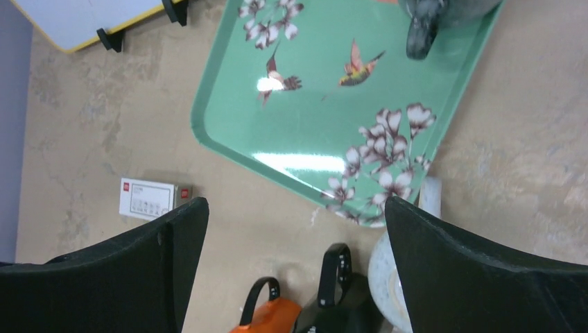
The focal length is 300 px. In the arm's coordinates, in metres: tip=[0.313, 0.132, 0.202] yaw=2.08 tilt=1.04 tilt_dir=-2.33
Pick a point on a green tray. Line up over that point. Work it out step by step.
Green tray: at (344, 146)
Where the gripper would land: (378, 196)
Error right in the image ≈ -0.035 m
Error up in the image ≈ 0.056 m
Image right, in the arm's axes = (cos(yaw), sin(yaw)) = (cos(2.08), sin(2.08)) = (-0.487, 0.873)
Image up, in the arm's axes = (-sin(yaw), cos(yaw)) = (-0.873, -0.487)
Move = error right * image right + error up * image up = -0.035 * (-0.487, 0.873) + 0.056 * (-0.873, -0.487) = (-0.032, -0.058) m
Goal = tip + move = (0.313, 0.132) + (-0.032, -0.058) = (0.281, 0.074) m
Distance to move = sqrt((-0.032)^2 + (-0.058)^2) = 0.066 m
Already lined up (within 0.02 m)? 0.066 >= 0.02, so no
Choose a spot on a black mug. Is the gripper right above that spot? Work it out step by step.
Black mug: at (348, 315)
Where the gripper would land: (378, 196)
Error right in the image ≈ -0.009 m
Error up in the image ≈ -0.097 m
Image right, in the arm's axes = (cos(yaw), sin(yaw)) = (cos(2.08), sin(2.08)) = (-0.487, 0.873)
Image up, in the arm's axes = (-sin(yaw), cos(yaw)) = (-0.873, -0.487)
Move = error right * image right + error up * image up = -0.009 * (-0.487, 0.873) + (-0.097) * (-0.873, -0.487) = (0.089, 0.039) m
Goal = tip + move = (0.313, 0.132) + (0.089, 0.039) = (0.402, 0.171) m
Distance to move = sqrt(0.089^2 + 0.039^2) = 0.097 m
Lined up (within 0.02 m)? 0.097 >= 0.02, so no
